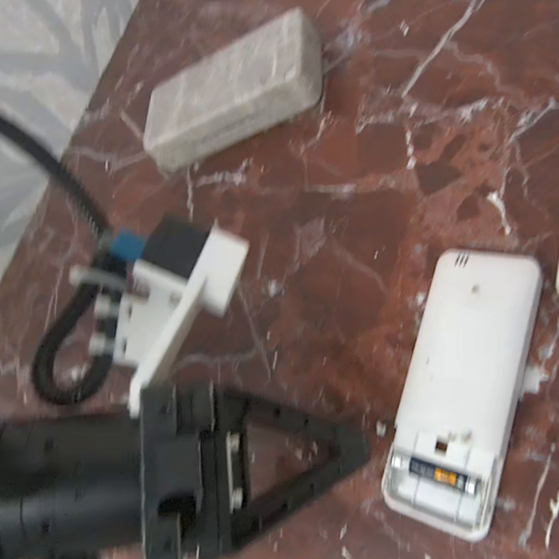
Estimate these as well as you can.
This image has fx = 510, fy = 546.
Would a 87 millimeters slot accommodate the white remote control widthwise?
Answer:
Yes
Range to the white remote control? Measure in mm. Reply in plain English.
Answer:
The image puts the white remote control at a depth of 253 millimeters.
